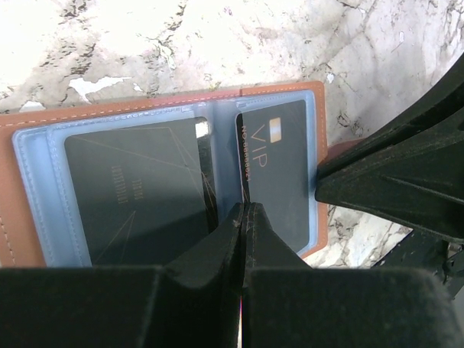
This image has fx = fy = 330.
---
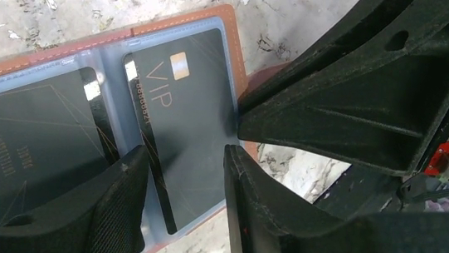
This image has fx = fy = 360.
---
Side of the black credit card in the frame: left.
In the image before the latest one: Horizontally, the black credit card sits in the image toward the left.
